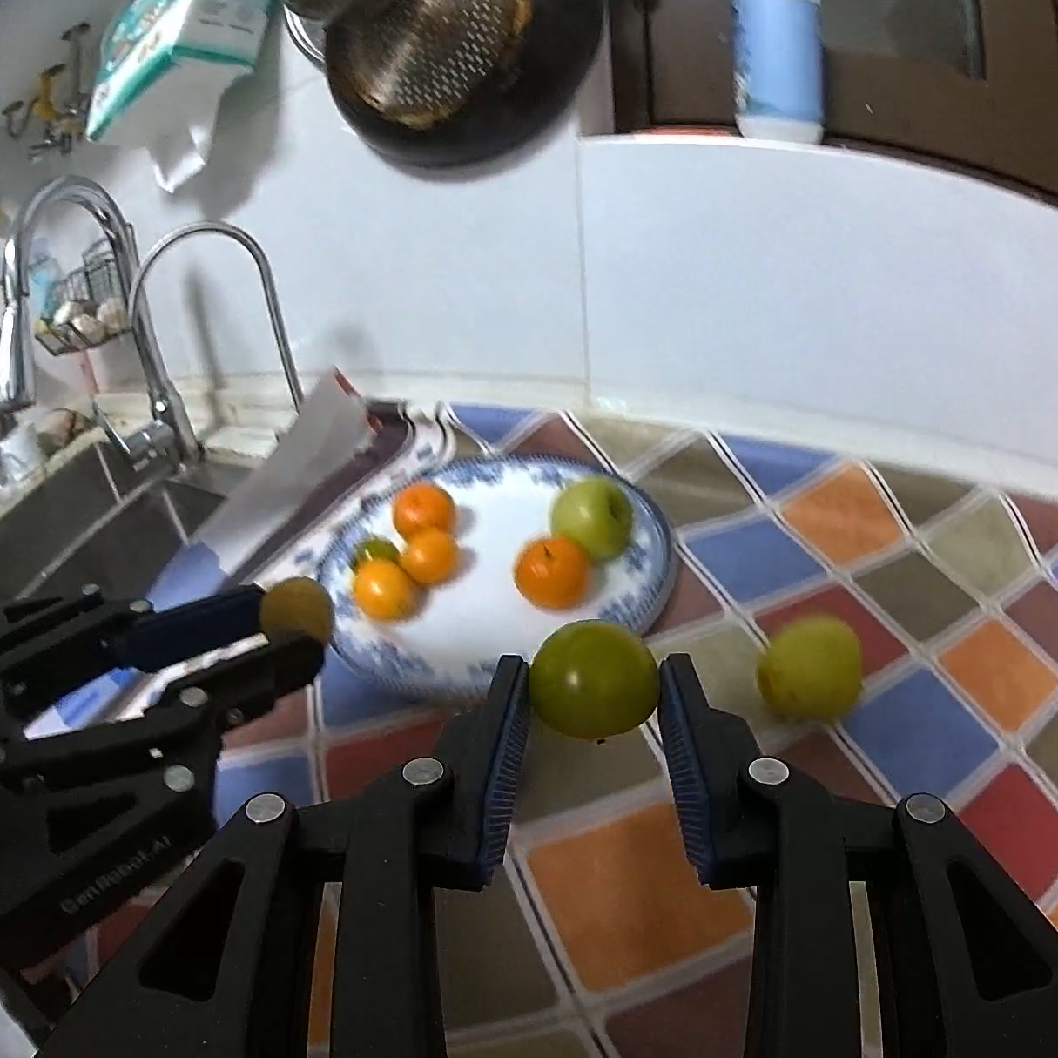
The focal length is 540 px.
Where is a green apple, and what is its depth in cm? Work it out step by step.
Location: (593, 513)
Endpoints: (561, 491), (628, 537)
Apparent size = sqrt((628 - 561)**2 + (537 - 491)**2) = 81 px
Physical size ~ 4.7 cm
Depth = focal length * physical size / apparent size = 540 * 4.7 / 81 = 31.3 cm
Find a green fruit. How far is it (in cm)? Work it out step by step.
Location: (593, 678)
Endpoints: (590, 620), (597, 738)
Apparent size = sqrt((597 - 590)**2 + (738 - 620)**2) = 118 px
Physical size ~ 2.7 cm
Depth = focal length * physical size / apparent size = 540 * 2.7 / 118 = 12.4 cm
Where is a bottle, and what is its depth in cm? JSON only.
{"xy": [782, 92], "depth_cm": 24.0}
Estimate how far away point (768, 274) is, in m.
0.312
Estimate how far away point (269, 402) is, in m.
0.521
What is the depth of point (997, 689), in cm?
22.3
